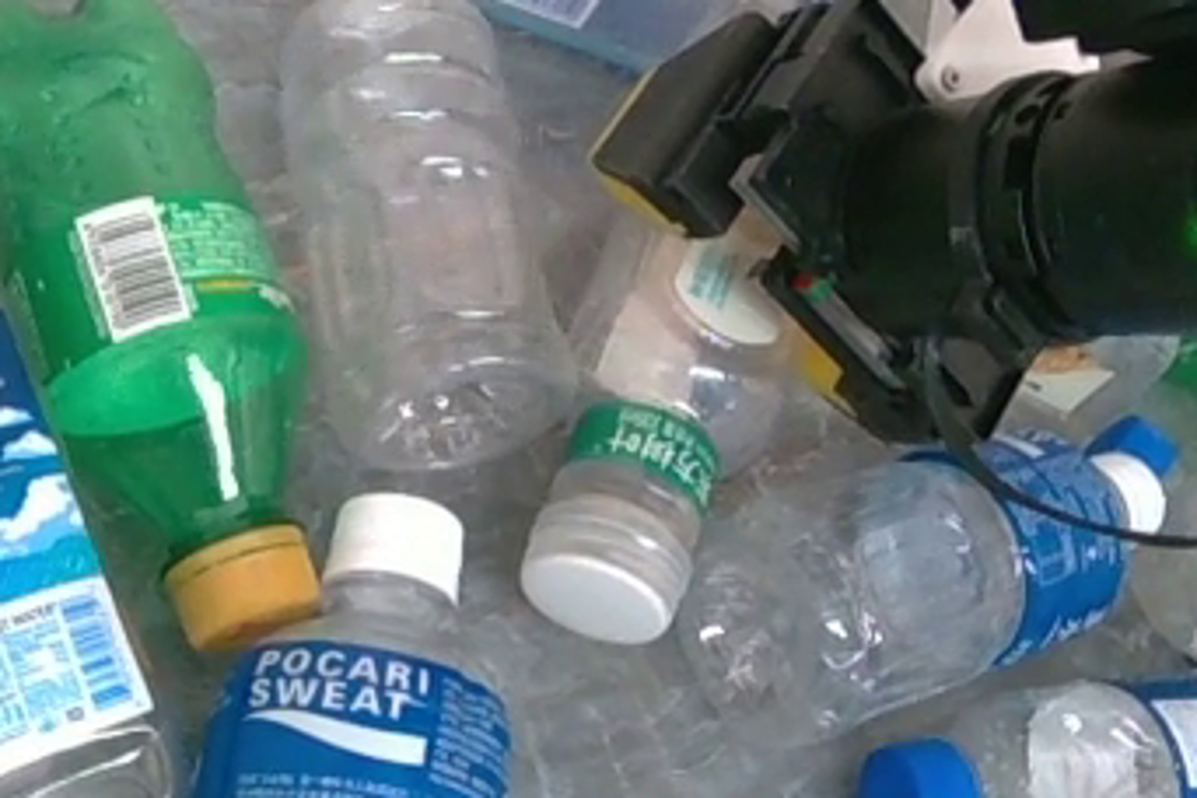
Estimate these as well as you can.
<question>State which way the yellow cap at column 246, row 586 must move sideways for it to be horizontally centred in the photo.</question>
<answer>Right.</answer>
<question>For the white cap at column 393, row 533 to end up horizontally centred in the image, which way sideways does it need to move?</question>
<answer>Right.</answer>
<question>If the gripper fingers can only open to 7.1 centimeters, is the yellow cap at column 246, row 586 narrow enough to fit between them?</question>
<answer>Yes.</answer>
